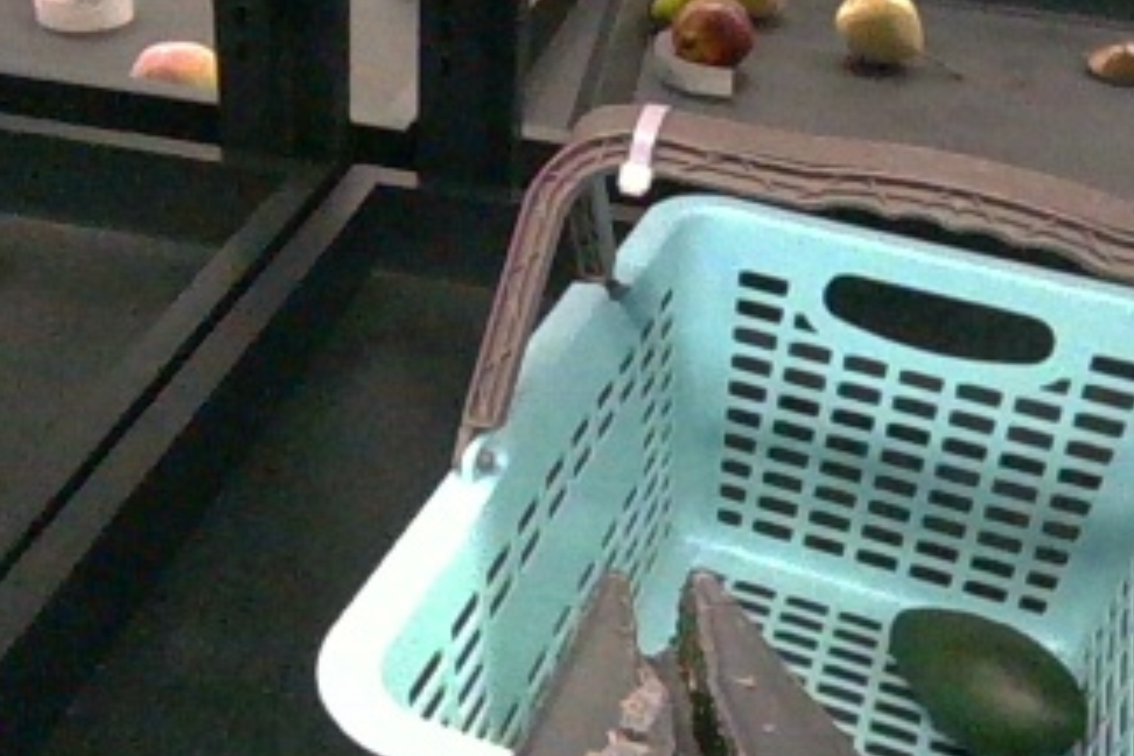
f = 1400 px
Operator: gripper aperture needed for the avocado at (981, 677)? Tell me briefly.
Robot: Around 5.6 centimeters, I'd say.
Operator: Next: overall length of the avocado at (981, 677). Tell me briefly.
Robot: Probably 9.6 centimeters.
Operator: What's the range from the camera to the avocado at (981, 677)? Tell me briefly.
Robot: It's about 60.9 centimeters away.
